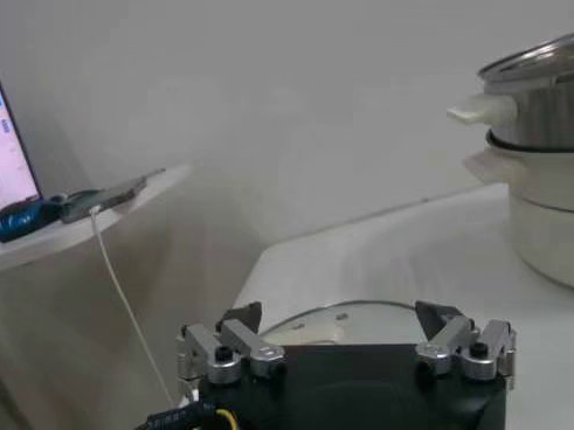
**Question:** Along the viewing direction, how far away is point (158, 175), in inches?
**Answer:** About 25.4 in from the camera.

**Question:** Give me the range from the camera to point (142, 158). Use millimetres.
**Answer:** 791 mm from the camera.

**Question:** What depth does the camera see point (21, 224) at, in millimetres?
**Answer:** Approximately 477 mm.

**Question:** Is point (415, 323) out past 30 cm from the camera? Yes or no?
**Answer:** yes

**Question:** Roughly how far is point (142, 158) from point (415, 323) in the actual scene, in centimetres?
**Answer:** It's about 62.3 cm.

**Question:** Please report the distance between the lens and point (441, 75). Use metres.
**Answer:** It's 0.632 m away.

